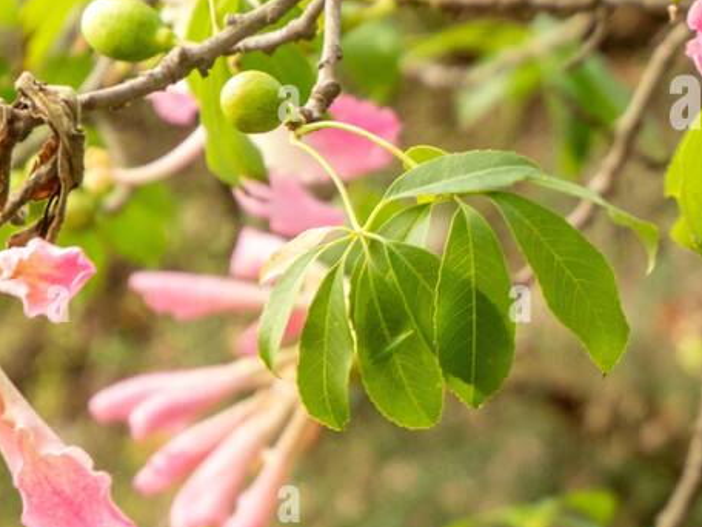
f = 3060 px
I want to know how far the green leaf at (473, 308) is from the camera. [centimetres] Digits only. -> 78.0
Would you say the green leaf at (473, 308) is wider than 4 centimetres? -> nope
